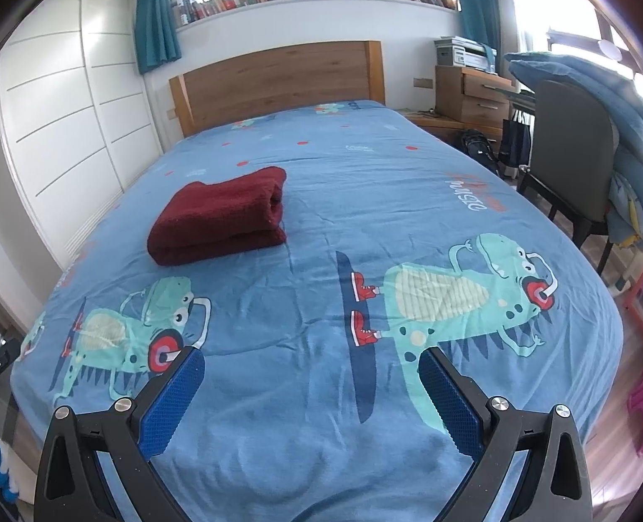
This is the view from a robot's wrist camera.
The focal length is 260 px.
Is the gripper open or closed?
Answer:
The gripper is open, with its two fingers spread wide apart.
What distance is the folded cloth at (223, 215) from the camera at in mm?
Answer:
375 mm
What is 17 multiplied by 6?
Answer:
17 multiplied by 6 is 102.
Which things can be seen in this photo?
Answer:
In view are a bed with a printed blue cover, a folded dark red cloth, a wooden headboard, a drawer unit, a dark chair, a teal curtain, a white panelled wardrobe and two gripper fingers.
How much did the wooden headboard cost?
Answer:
The photo can't tell me what the headboard cost.
